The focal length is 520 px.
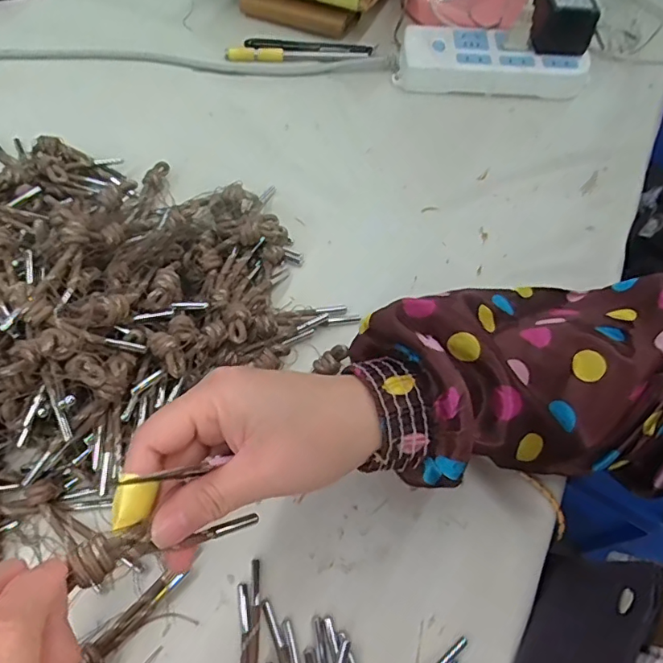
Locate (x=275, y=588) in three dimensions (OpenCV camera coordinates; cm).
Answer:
(-3.2, 14.5, 29.1)

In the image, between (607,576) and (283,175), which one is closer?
(607,576)

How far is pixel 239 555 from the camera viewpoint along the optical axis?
0.983 ft

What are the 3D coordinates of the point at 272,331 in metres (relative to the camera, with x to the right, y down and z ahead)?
(-0.041, 0.000, 0.359)

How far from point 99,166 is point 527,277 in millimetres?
369

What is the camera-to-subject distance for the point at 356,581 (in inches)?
11.60

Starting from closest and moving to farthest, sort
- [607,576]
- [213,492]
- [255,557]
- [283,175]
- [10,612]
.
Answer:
1. [10,612]
2. [213,492]
3. [607,576]
4. [255,557]
5. [283,175]

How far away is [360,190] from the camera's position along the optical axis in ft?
1.456

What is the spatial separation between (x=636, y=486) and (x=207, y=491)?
0.263 metres

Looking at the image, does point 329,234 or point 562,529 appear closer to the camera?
point 562,529

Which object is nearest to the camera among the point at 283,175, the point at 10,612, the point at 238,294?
the point at 10,612

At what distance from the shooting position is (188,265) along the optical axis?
0.380 metres

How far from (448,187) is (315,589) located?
33.5cm

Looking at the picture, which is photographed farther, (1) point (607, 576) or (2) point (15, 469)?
(2) point (15, 469)

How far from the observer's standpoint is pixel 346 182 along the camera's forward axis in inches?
17.88

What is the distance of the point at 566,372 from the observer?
0.281 m

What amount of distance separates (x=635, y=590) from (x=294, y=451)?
0.173m

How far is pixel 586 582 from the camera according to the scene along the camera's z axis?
26.7 centimetres

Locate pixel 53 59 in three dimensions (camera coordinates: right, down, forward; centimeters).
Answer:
(-28.2, -27.7, 52.4)

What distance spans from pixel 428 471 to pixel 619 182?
35.2cm

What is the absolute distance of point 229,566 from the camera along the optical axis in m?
0.297

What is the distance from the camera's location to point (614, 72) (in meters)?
0.547

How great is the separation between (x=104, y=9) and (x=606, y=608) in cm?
70.5
